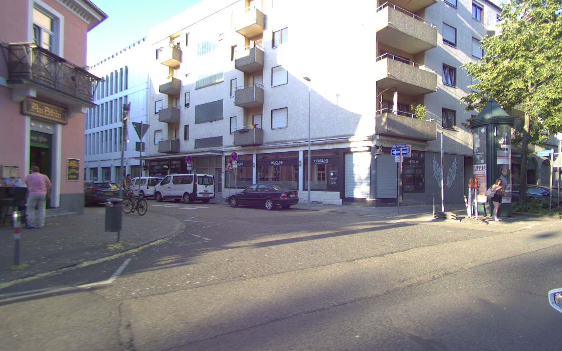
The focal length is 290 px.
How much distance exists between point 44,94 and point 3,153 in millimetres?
2382

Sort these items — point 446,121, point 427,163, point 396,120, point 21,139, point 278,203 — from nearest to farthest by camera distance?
1. point 21,139
2. point 278,203
3. point 396,120
4. point 427,163
5. point 446,121

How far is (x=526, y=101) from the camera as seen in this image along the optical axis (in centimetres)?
1319

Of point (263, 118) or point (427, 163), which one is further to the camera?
point (263, 118)

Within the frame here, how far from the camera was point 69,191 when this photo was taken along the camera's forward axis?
38.2 ft

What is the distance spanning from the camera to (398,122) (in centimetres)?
1658

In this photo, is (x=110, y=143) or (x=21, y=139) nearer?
(x=21, y=139)

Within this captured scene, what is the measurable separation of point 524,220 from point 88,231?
50.6 feet

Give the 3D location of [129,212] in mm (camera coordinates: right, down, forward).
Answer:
(-7029, 1533, 13195)

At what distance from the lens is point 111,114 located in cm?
3561

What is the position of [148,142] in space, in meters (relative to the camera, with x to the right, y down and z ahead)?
(-14.42, -3.69, 30.94)

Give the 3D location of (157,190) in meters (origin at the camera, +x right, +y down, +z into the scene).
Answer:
(-9.34, 0.93, 21.36)

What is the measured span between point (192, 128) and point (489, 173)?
2268 centimetres

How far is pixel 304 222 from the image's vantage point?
422 inches

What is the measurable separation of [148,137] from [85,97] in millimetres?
20578

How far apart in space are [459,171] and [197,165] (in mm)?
21514

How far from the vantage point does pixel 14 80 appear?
29.3ft

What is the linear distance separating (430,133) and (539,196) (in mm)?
6414

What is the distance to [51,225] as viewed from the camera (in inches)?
344

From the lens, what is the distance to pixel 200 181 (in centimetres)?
2119

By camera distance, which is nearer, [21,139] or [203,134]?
[21,139]

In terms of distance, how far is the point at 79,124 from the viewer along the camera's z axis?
12.1m

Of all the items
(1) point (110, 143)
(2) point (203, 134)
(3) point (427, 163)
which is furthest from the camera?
(1) point (110, 143)
